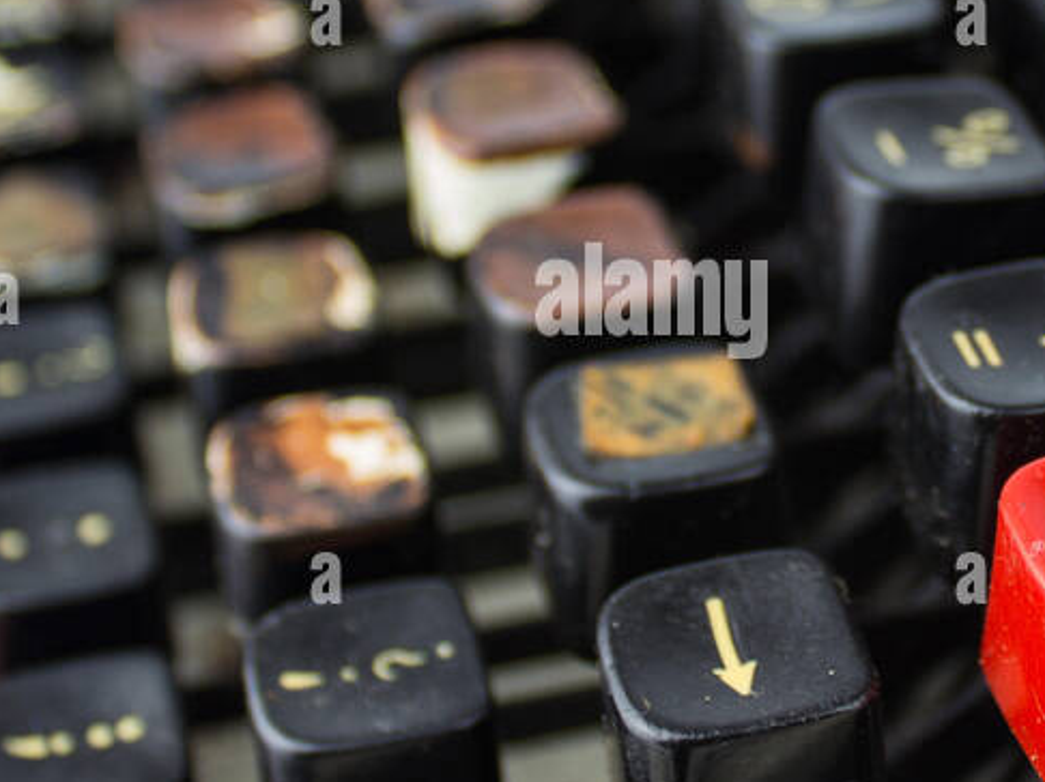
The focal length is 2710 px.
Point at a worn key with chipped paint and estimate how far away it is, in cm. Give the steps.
Position in the image: (643, 473)
Edge pixels: (540, 576), (745, 377)
Size in the image = √((745 - 540)² + (576 - 377)²) = 286 px
True size ≈ 1.6 cm
Depth = focal length × true size / size in the image = 2710 × 1.6 / 286 = 15.2 cm
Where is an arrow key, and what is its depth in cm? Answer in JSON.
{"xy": [738, 720], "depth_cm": 13.6}
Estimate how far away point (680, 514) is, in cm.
15.3
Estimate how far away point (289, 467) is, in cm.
17.0
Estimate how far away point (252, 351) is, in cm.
18.0
